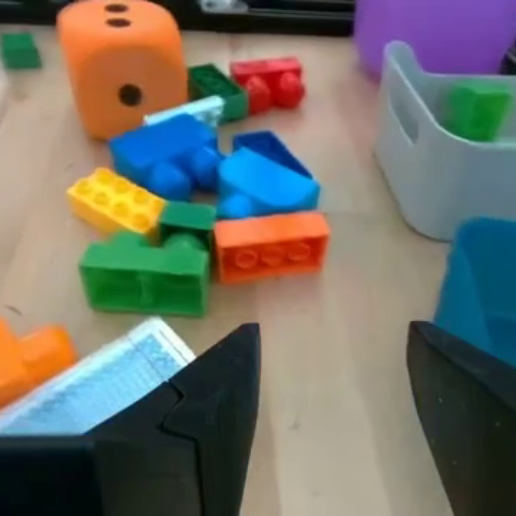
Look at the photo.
**Question:** If pixel rows were numbered from the bottom of the photo upward, which of the green brick at (19, 55) or the orange brick at (271, 245) would sit on a higher-numbered row?
[A] the green brick
[B] the orange brick
**Answer:** A

**Question:** Sorting the green brick at (19, 55) and the orange brick at (271, 245) by pixel x in ascending order, which comes first, the green brick at (19, 55) or the orange brick at (271, 245)?
[A] the green brick
[B] the orange brick
**Answer:** A

**Question:** If the green brick at (19, 55) tows the orange brick at (271, 245) behind it, which way is the pair heading in the image, left or right?
[A] left
[B] right
**Answer:** A

